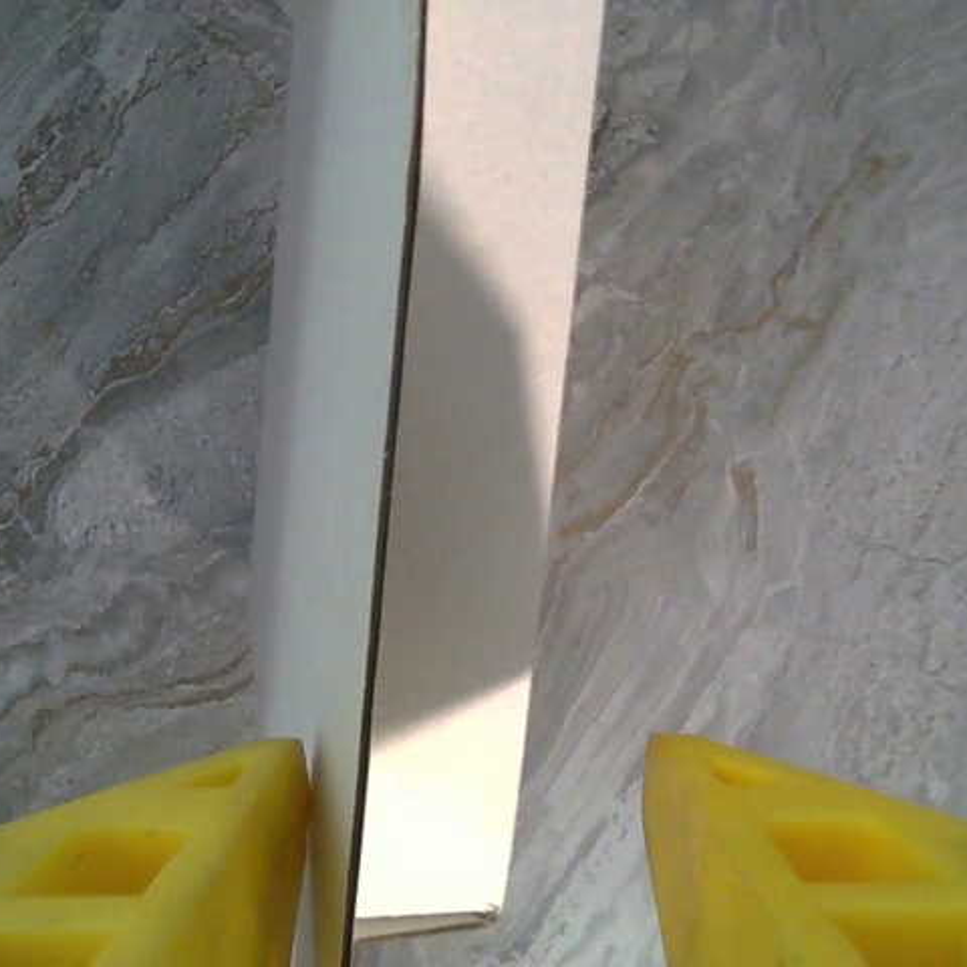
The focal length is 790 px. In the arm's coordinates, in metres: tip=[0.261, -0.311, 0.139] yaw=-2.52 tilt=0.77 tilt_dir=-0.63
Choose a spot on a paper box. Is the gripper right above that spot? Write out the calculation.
Paper box: at (413, 446)
Spot straight below the gripper: (472, 782)
Gap right in the image: about 0.002 m
Gap up in the image: about 0.033 m
Image right, in the arm's axes = (cos(yaw), sin(yaw)) = (cos(-2.52), sin(-2.52)) = (-0.813, -0.582)
Image up, in the arm's axes = (-sin(yaw), cos(yaw)) = (0.582, -0.813)
Move = gap right * image right + gap up * image up = 0.002 * (-0.813, -0.582) + 0.033 * (0.582, -0.813) = (0.018, -0.028) m
Goal = tip + move = (0.261, -0.311) + (0.018, -0.028) = (0.279, -0.339) m
Distance to move = sqrt(0.018^2 + (-0.028)^2) = 0.033 m
Lined up (within 0.02 m)? 0.033 >= 0.02, so no
